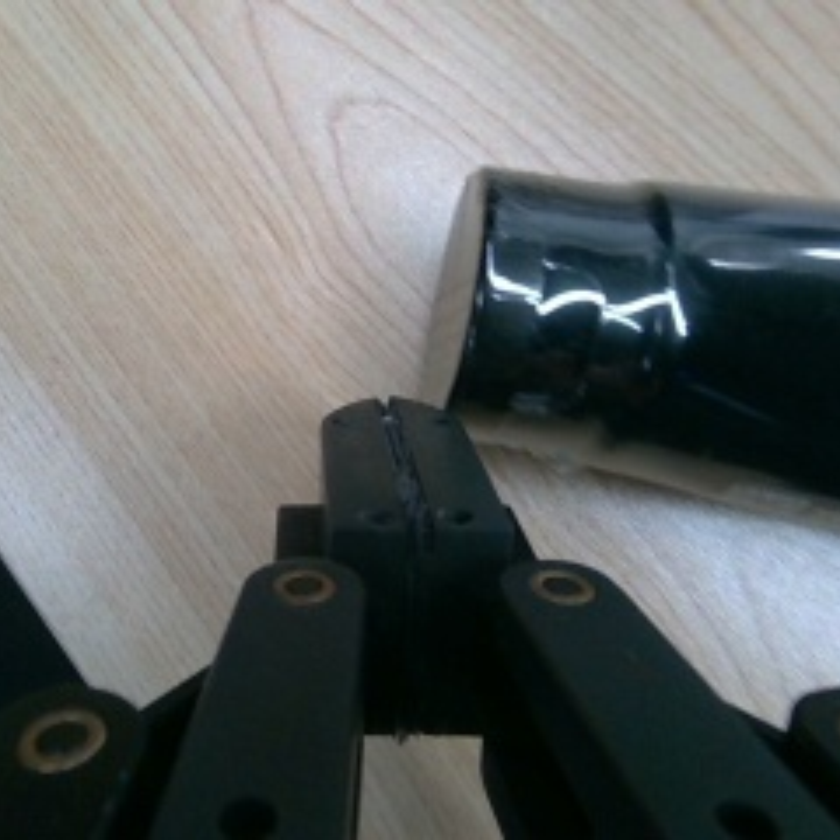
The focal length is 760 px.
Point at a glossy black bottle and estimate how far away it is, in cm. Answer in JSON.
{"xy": [813, 341], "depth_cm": 9.7}
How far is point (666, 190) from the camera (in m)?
0.101
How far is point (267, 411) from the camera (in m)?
0.136
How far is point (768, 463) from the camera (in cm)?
10.2
